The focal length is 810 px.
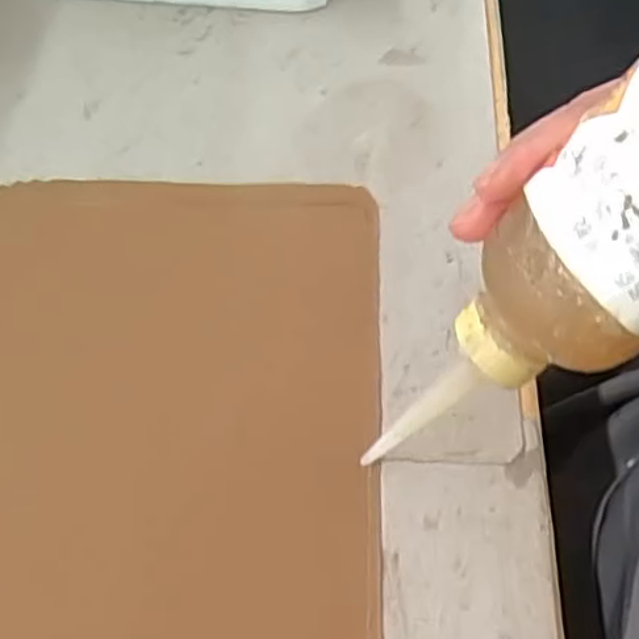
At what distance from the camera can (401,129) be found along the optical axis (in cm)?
37.1

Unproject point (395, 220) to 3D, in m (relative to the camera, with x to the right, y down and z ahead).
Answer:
(0.033, -0.043, 0.347)

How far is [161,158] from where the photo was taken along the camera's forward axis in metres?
0.36

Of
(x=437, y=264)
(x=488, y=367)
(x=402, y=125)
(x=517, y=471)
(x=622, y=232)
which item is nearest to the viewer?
(x=622, y=232)

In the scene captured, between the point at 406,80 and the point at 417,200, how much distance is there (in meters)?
0.07

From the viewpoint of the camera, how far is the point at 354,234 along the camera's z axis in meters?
0.34

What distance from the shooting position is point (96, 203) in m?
0.35

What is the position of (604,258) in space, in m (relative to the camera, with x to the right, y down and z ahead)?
(0.075, -0.016, 0.208)

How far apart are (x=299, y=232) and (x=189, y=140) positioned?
71mm

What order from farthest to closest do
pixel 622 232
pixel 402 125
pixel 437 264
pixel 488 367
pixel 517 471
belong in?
pixel 402 125 → pixel 437 264 → pixel 517 471 → pixel 488 367 → pixel 622 232

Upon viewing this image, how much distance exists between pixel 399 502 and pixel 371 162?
15.5 centimetres

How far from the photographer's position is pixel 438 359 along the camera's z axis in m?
0.31

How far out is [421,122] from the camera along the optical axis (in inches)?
14.72

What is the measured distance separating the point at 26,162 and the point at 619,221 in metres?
0.27

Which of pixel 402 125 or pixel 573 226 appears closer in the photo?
pixel 573 226

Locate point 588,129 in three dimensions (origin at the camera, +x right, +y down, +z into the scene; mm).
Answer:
(73, -52, 213)

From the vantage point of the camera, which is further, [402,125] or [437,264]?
[402,125]

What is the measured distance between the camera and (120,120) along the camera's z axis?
0.37 meters

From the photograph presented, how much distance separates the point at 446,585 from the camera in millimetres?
272

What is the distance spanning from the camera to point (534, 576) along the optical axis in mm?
273

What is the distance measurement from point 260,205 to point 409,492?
13.9 cm

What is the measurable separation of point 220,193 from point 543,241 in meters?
0.17

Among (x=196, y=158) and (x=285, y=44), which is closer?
(x=196, y=158)
